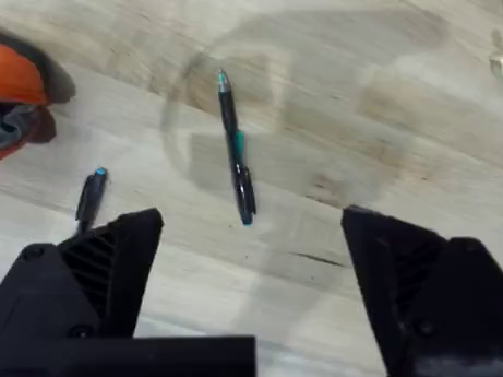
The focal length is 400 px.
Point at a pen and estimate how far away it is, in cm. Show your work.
Location: (242, 186)
Opposite edges: (222, 70), (249, 224)
Size in pixels = √((249 - 222)² + (224 - 70)²) = 156 px
Physical size ≈ 14.3 cm
Depth = focal length × physical size / size in pixels = 400 × 14.3 / 156 = 36.7 cm
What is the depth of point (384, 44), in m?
0.348
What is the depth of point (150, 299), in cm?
41.4
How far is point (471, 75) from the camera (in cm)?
36.0
